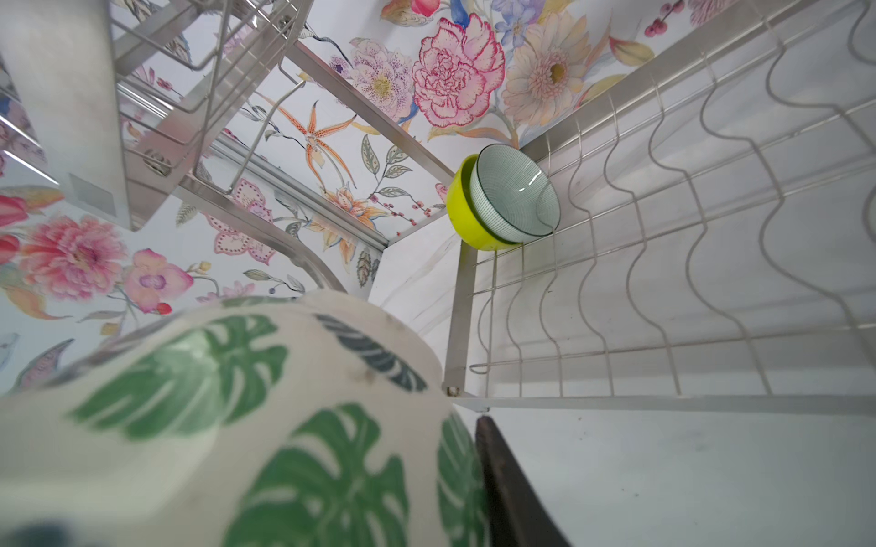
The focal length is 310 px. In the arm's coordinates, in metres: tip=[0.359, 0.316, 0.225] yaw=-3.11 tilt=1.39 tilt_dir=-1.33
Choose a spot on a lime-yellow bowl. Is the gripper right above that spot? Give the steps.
Lime-yellow bowl: pixel (470, 229)
Going straight down, the gripper lands at: (681, 520)
Offset right in the picture ≈ -0.042 m
Offset up in the picture ≈ 0.226 m
Picture right, in the arm's axes = (cos(yaw), sin(yaw)) = (cos(-3.11), sin(-3.11)) = (-1.000, -0.032)
Picture up, in the arm's axes = (-sin(yaw), cos(yaw)) = (0.032, -1.000)
Move = offset right × picture right + offset up × picture up = -0.042 × (-1.000, -0.032) + 0.226 × (0.032, -1.000) = (0.049, -0.225) m
Goal = tip + move = (0.359, 0.316) + (0.049, -0.225) = (0.408, 0.091) m
Length of the move = √(0.049² + (-0.225)²) = 0.230 m
Lined up (within 0.02 m)? 0.230 ≥ 0.02, so no
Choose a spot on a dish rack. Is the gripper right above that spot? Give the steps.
Dish rack: pixel (695, 293)
Going straight down, the gripper lands at: (681, 520)
Offset right in the picture ≈ 0.080 m
Offset up in the picture ≈ 0.116 m
Picture right, in the arm's axes = (cos(yaw), sin(yaw)) = (cos(-3.11), sin(-3.11)) = (-1.000, -0.032)
Picture up, in the arm's axes = (-sin(yaw), cos(yaw)) = (0.032, -1.000)
Move = offset right × picture right + offset up × picture up = 0.080 × (-1.000, -0.032) + 0.116 × (0.032, -1.000) = (-0.076, -0.119) m
Goal = tip + move = (0.359, 0.316) + (-0.076, -0.119) = (0.283, 0.197) m
Length of the move = √((-0.076)² + (-0.119)²) = 0.141 m
Lined up (within 0.02 m)? 0.141 ≥ 0.02, so no
